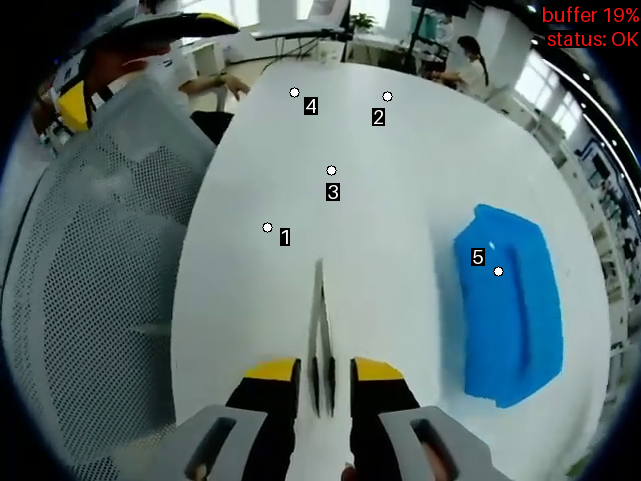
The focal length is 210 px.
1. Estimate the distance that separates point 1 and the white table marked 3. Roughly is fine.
~4 in.
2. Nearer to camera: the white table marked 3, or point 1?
Point 1.
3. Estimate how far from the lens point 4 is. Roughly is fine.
~12 in.
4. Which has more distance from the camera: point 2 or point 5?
Point 2.
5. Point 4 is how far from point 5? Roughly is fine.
~16 in.
